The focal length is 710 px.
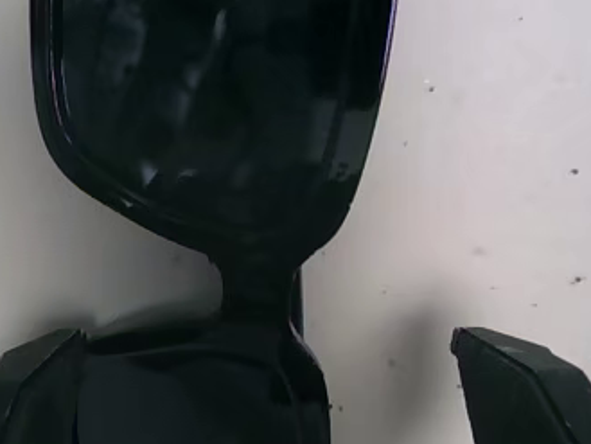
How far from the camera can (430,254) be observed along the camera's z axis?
0.15 metres

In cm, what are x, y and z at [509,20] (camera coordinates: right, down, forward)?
(3.8, -3.6, 13.8)

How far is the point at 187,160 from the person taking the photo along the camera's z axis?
11.5 cm

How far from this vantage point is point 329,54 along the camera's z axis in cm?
11.6

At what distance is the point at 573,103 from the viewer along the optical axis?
148 millimetres

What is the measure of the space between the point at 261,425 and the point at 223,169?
0.05 metres

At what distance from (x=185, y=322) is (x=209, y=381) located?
12 mm

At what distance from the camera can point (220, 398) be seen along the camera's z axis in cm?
13.0

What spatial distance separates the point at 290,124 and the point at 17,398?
5.9 cm

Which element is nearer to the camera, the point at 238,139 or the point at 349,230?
the point at 238,139

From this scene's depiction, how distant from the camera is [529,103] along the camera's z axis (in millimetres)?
145

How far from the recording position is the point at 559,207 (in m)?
0.15

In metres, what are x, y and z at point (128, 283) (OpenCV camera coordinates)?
(-0.032, 0.012, 0.132)

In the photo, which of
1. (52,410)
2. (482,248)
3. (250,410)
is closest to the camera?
(52,410)

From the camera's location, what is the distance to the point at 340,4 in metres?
0.12

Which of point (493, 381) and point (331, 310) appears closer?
point (493, 381)

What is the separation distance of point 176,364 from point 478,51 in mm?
79

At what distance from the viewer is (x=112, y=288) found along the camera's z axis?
132 mm

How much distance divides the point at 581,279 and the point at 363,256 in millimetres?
52

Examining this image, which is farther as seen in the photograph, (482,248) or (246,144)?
(482,248)

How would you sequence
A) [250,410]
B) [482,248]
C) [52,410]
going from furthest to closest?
1. [482,248]
2. [250,410]
3. [52,410]

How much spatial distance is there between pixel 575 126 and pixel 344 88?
0.191 ft

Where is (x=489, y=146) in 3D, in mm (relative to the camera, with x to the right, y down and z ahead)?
(37, -14, 145)
